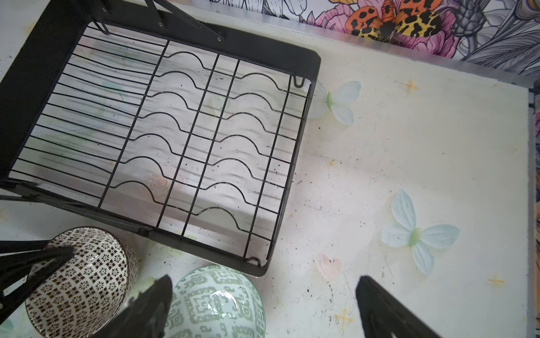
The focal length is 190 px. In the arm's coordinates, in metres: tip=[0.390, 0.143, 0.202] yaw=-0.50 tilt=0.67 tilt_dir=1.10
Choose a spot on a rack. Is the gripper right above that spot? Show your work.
Rack: at (248, 44)
Where the gripper would land: (265, 243)
Offset right in the image: about -0.023 m
Offset up in the image: about 0.270 m
Image right, in the arm's axes = (cos(yaw), sin(yaw)) = (cos(-0.50), sin(-0.50)) = (0.878, -0.479)
Image up, in the arm's axes = (-sin(yaw), cos(yaw)) = (0.479, 0.878)
Move = offset right * image right + offset up * image up = -0.023 * (0.878, -0.479) + 0.270 * (0.479, 0.878) = (0.109, 0.248) m
Goal = tip + move = (0.390, 0.143) + (0.109, 0.248) = (0.499, 0.391) m
Distance to move = sqrt(0.109^2 + 0.248^2) = 0.271 m
Lined up (within 0.02 m)? 0.271 >= 0.02, so no
